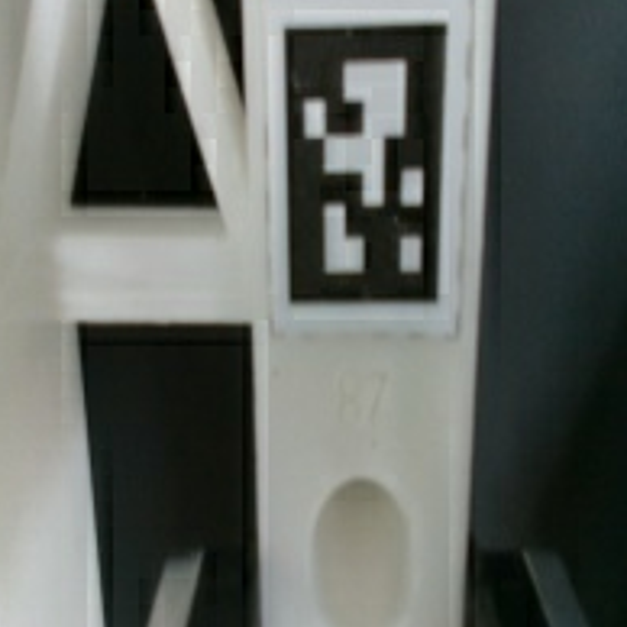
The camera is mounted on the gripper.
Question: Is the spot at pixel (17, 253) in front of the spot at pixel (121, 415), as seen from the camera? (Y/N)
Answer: Y

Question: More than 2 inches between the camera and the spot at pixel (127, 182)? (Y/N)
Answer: Y

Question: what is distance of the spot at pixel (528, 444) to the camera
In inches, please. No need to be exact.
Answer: Approx. 4 inches

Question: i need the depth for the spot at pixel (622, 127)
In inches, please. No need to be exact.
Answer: Approx. 4 inches

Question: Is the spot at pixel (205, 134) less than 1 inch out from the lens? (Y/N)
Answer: N

